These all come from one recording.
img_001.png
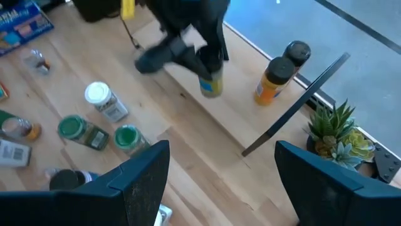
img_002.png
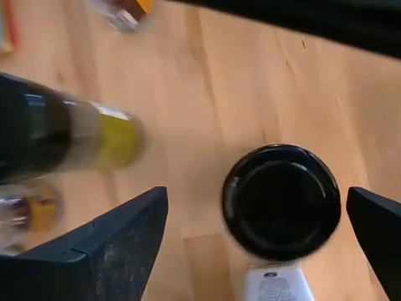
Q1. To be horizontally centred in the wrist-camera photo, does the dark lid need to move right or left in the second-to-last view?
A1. Right.

